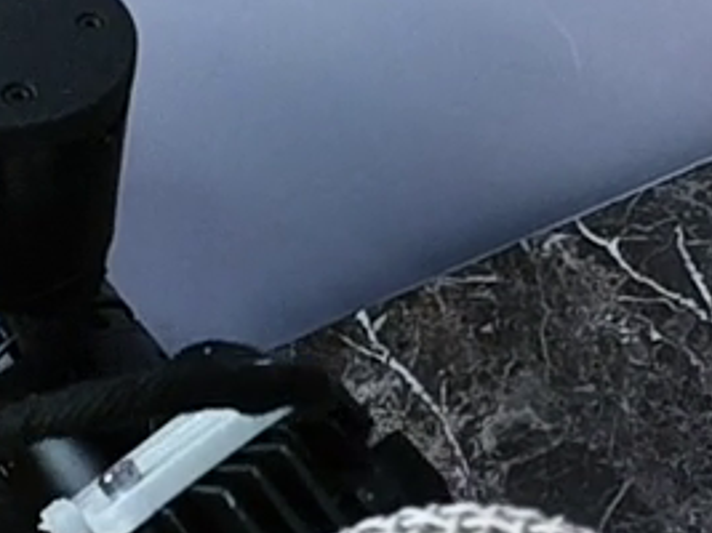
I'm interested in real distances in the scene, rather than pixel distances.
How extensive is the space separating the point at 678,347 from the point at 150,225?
346mm

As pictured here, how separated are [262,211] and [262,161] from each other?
0.038m

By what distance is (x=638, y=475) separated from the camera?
44.9 cm

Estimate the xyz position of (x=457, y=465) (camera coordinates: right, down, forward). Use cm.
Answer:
(5.5, 11.0, 49.6)

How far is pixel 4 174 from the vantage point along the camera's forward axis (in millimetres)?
163

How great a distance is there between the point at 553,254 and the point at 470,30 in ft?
0.519

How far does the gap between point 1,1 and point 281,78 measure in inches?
15.64

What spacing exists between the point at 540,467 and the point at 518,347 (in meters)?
0.091

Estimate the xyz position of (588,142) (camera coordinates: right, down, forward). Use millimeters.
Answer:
(170, -92, 654)

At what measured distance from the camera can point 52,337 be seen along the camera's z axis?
21.3 centimetres

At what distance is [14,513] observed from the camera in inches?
16.12

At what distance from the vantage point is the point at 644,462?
1.493 feet

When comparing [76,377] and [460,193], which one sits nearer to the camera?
[76,377]

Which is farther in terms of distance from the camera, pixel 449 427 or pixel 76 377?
pixel 449 427

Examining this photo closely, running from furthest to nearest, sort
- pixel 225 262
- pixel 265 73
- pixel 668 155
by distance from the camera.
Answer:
pixel 668 155
pixel 225 262
pixel 265 73

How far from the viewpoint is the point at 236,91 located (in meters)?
0.567

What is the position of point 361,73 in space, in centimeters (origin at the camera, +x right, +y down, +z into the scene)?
(0.2, -12.4, 58.1)

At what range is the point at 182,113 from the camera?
56.6cm

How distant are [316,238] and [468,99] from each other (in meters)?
0.142

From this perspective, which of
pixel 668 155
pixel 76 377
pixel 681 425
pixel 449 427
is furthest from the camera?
pixel 668 155

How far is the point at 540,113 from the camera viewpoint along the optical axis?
62.9 centimetres

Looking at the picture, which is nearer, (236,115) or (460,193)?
(236,115)

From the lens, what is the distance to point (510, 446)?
1.619 ft
